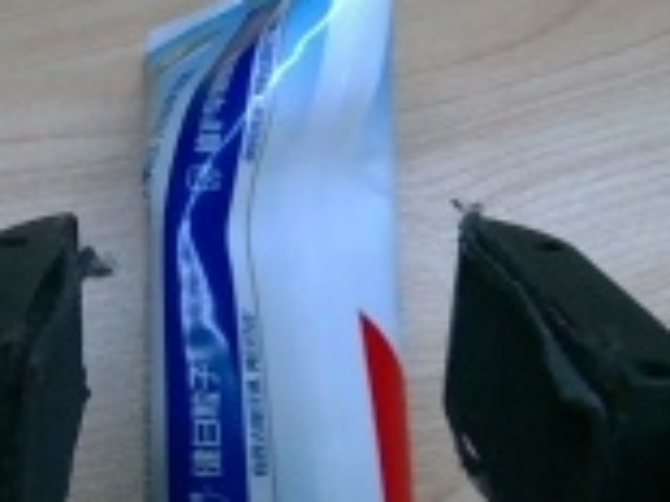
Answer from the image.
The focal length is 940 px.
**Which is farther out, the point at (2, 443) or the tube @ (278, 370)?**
The tube @ (278, 370).

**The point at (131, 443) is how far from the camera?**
About 15.7 centimeters.

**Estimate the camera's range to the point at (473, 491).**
About 16.4 centimeters.

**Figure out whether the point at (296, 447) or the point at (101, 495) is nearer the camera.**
The point at (296, 447).

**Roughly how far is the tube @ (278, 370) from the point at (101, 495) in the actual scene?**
About 4.4 centimeters.

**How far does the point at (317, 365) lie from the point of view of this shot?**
About 13.6 centimeters.

